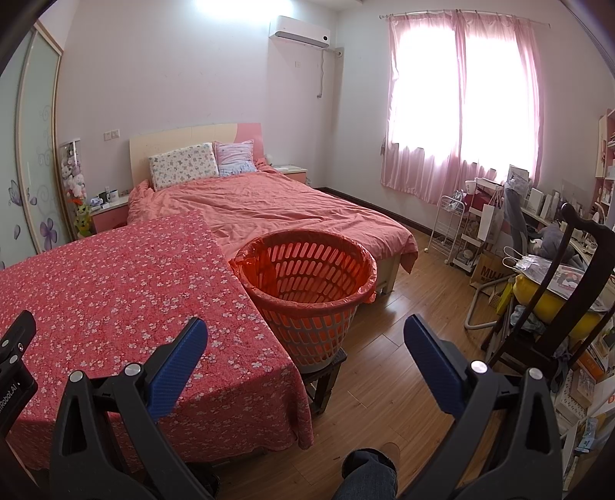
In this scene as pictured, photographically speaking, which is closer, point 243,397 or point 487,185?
point 243,397

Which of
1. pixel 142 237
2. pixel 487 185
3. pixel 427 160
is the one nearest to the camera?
pixel 142 237

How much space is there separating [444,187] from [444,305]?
118.3 centimetres

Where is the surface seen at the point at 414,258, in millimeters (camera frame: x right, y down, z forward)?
(648, 43, 1320)

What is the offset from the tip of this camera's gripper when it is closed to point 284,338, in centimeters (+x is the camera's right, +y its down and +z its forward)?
(-4.2, 12.1, 27.8)

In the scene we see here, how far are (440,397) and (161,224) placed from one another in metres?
0.670

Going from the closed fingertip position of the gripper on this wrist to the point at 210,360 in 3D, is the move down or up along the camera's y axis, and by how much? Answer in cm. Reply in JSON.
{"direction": "down", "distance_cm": 8.8}

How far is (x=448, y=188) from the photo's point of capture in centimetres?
190.9

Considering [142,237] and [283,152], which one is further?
[283,152]

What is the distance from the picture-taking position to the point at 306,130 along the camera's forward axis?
2.845 metres

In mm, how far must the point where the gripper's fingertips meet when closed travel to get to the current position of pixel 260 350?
160

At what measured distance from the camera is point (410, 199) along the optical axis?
2409mm

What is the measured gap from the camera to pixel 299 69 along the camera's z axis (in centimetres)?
235.5

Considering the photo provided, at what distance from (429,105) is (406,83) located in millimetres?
384

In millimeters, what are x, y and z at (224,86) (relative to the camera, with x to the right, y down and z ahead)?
(-876, -1757, 1977)

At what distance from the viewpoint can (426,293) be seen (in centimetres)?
148.4

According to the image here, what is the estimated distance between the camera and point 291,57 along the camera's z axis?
2.214 meters

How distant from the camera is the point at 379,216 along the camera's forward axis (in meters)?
1.356

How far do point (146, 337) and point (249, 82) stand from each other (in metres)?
2.766

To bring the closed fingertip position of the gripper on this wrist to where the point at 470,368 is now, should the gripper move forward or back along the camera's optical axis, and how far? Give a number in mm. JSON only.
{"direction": "back", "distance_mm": 69}

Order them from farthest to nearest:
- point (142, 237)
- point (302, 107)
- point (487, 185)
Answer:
1. point (302, 107)
2. point (487, 185)
3. point (142, 237)

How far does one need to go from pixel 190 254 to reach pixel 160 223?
22.8cm

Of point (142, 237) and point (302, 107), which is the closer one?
point (142, 237)

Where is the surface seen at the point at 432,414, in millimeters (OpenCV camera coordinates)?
(537, 697, 723)

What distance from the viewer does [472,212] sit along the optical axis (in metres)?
1.512

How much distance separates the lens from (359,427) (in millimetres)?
722

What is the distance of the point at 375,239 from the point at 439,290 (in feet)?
2.679
